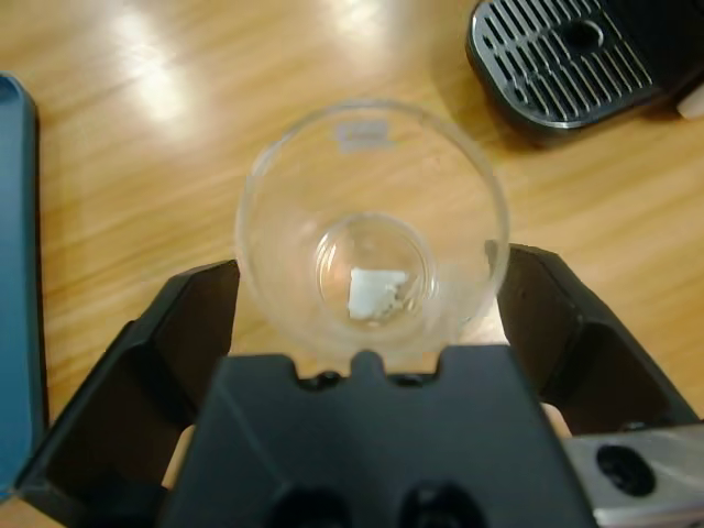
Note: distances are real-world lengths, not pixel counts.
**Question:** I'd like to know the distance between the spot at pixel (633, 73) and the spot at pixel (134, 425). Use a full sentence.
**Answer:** The vector from the spot at pixel (633, 73) to the spot at pixel (134, 425) has a length of 23.5 cm.

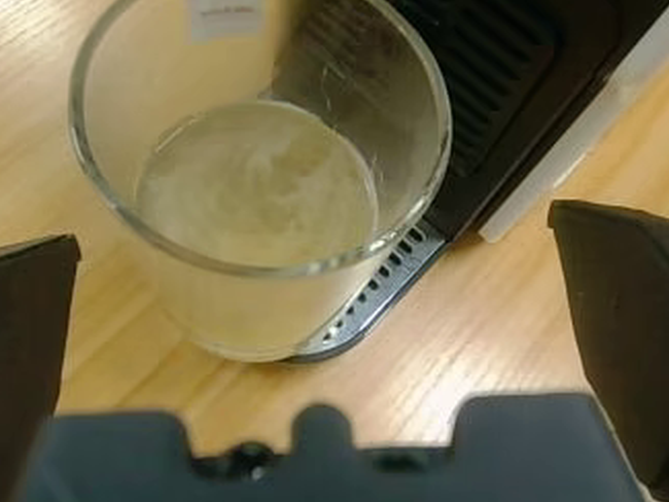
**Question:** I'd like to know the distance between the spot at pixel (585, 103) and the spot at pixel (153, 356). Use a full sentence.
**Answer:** The vector from the spot at pixel (585, 103) to the spot at pixel (153, 356) has a length of 14.6 cm.

